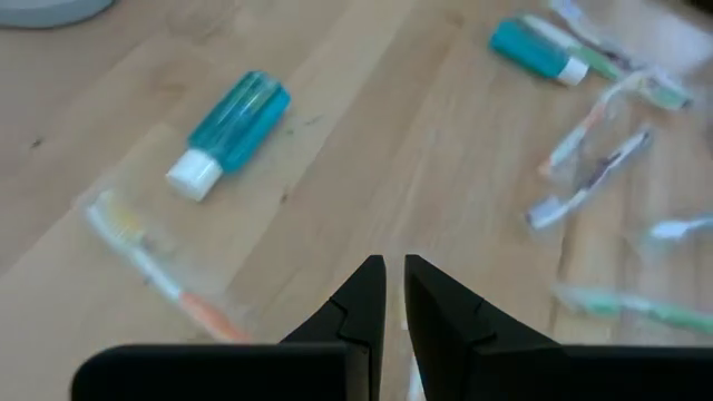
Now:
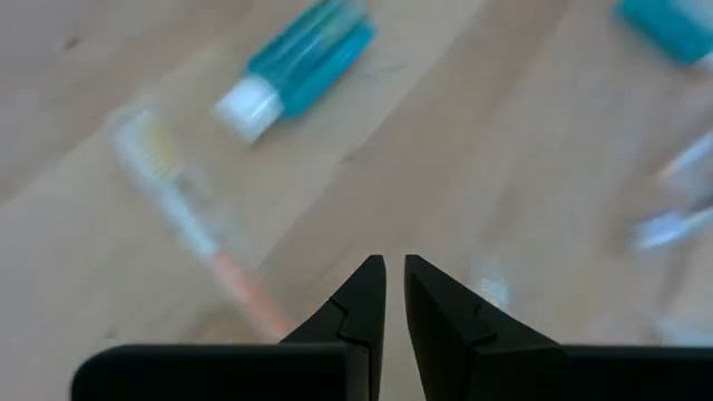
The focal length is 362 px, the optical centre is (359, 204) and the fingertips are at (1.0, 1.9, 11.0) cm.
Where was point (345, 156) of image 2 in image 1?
[283, 196]
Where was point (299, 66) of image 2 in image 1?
[231, 133]
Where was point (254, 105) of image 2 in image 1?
[198, 171]
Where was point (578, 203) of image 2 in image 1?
[479, 202]
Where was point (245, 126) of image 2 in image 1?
[193, 188]
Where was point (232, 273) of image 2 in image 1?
[198, 307]
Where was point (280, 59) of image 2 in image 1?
[214, 131]
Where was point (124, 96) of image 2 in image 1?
[87, 180]
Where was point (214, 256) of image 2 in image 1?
[180, 296]
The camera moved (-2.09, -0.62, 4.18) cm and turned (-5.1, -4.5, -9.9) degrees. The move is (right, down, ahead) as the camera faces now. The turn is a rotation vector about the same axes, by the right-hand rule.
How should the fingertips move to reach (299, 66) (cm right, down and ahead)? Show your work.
Same point in image 1: (231, 133)
Lens distortion: small
With the camera's turn undone = (231, 133) rotated by (5.1, 4.5, 9.9) degrees = (276, 82)
Parallax in x = 276 - 299 = -23 px
Pixels from centre = 276 - 359 = -83 px
Depth = (focal length × move right - pixels from centre × move ahead) / parallax = (362 × (-2.09) - (-83) × 4.18) / (-23) = (-756.58 - (-346.94)) / (-23) = -409.64 / (-23) = 17.8 cm
Right of the camera = (x - centre x) × depth / focal length = (299 - 359) × 17.8 / 362 = -3.0 cm
Down from the camera = (y - centre y) × depth / focal length = (66 - 204) × 17.8 / 362 = -6.8 cm
From the fingertips = (right, down, depth) - fingertips = (-3.0, -6.8, 17.8) - (1.0, 1.9, 11.0) = (-4.0, -8.7, 6.8) cm
If I closed now, would that point be between the fingertips? no
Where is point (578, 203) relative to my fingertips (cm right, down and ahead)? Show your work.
Same point in image 1: (479, 202)
Lens distortion: small
With the camera's turn undone = (479, 202) rotated by (5.1, 4.5, 9.9) degrees = (513, 193)
Parallax in x = 513 - 578 = -65 px
Pixels from centre = 513 - 359 = 154 px
Depth = (focal length × move right - pixels from centre × move ahead) / parallax = (362 × (-2.09) - 154 × 4.18) / (-65) = (-756.58 - 643.72) / (-65) = -1400.3 / (-65) = 21.5 cm
Right of the camera ≈ 13.2 cm
Down from the camera ≈ 0.0 cm
From the fingertips = (right, down, depth) - fingertips = (13.2, 0.0, 21.5) - (1.0, 1.9, 11.0) = (12.2, -1.9, 10.5) cm
If I closed now, would that point be between the fingertips? no
